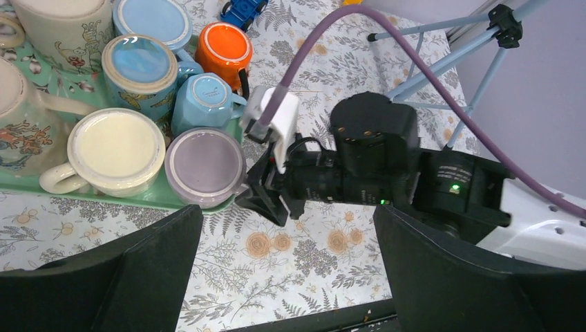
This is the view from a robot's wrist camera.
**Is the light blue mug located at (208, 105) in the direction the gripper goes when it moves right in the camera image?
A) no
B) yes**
A) no

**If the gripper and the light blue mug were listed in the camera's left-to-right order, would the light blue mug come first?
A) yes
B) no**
A) yes

